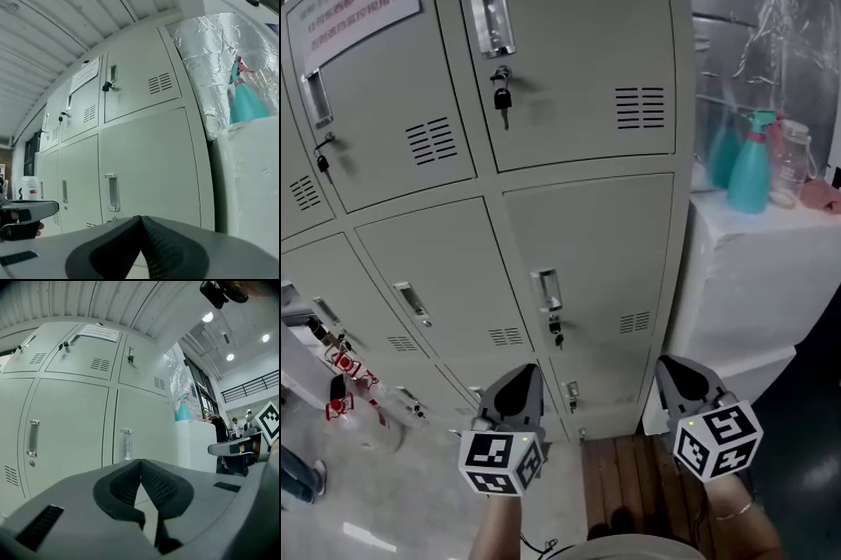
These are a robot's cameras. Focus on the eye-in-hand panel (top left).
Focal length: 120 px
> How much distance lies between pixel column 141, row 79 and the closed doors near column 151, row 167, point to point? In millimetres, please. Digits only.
288
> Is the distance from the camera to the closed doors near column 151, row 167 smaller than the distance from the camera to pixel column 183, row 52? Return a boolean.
true
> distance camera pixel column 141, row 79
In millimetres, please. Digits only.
383
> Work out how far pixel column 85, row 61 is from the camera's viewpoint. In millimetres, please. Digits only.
692
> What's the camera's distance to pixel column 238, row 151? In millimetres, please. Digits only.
171
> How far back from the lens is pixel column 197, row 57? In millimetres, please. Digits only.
405
